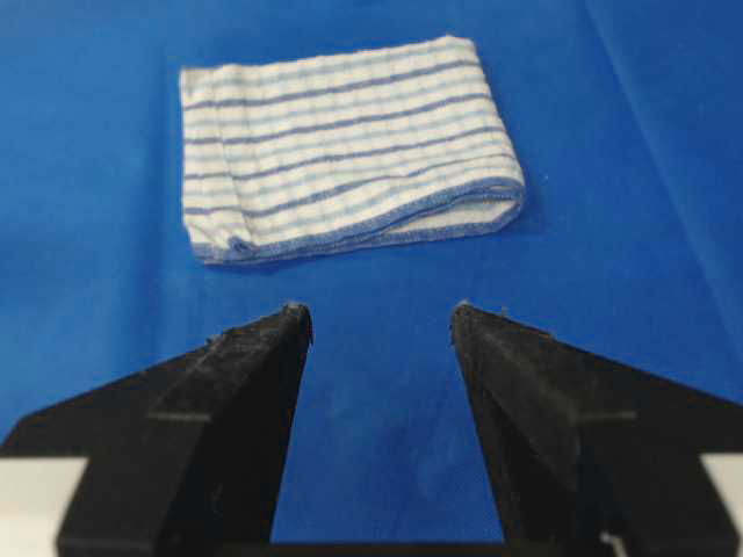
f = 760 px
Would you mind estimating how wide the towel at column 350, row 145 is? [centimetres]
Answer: The towel at column 350, row 145: about 18 cm.
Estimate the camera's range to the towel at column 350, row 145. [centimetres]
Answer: 43 cm.
